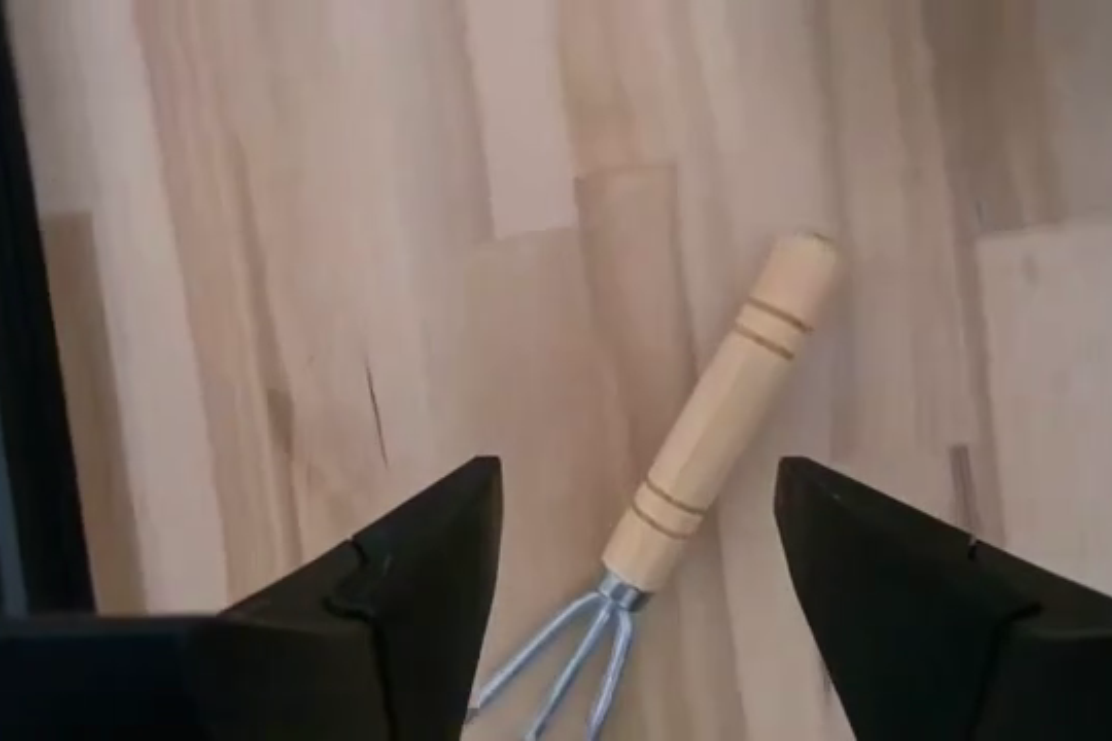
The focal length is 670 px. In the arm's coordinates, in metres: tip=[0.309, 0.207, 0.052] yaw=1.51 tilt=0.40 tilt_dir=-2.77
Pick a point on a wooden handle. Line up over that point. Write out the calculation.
Wooden handle: at (740, 381)
Going straight down, the gripper lands at: (665, 458)
Gap right in the picture ≈ 0.018 m
Gap up in the picture ≈ 0.018 m
Picture right, in the arm's axes = (cos(yaw), sin(yaw)) = (cos(1.51), sin(1.51)) = (0.061, 0.998)
Picture up, in the arm's axes = (-sin(yaw), cos(yaw)) = (-0.998, 0.061)
Move = gap right × picture right + gap up × picture up = 0.018 × (0.061, 0.998) + 0.018 × (-0.998, 0.061) = (-0.017, 0.019) m
New position = tip + move = (0.309, 0.207) + (-0.017, 0.019) = (0.292, 0.226) m
Length of the move = √((-0.017)² + 0.019²) = 0.025 m
Already lined up (within 0.02 m)? 0.025 ≥ 0.02, so no
